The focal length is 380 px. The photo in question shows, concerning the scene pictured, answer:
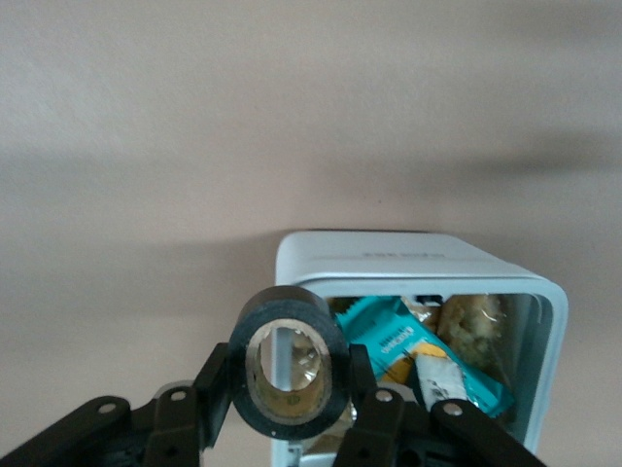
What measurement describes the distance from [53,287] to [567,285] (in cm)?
41.4

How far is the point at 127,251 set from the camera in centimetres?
27.5

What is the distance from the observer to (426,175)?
11.23 inches

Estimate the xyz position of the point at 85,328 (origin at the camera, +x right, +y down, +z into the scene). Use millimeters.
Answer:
(-175, 69, 286)

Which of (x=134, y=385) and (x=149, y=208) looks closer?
(x=149, y=208)

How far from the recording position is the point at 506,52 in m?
0.27

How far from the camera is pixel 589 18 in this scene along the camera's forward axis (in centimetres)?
27.0

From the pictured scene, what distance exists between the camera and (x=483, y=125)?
0.919ft

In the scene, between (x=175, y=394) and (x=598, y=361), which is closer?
(x=175, y=394)

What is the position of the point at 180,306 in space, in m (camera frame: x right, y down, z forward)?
(-0.103, 0.053, 0.290)

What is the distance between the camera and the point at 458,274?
0.18 meters

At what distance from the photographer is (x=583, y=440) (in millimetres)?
368

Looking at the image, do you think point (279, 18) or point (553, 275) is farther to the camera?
point (553, 275)

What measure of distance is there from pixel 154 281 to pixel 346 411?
0.575 feet

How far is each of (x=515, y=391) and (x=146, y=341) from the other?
26.0 centimetres

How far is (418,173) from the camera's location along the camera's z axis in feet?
0.93

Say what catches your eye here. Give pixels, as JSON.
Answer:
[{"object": "tape ring", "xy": [289, 363]}]

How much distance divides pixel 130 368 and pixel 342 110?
0.846 ft
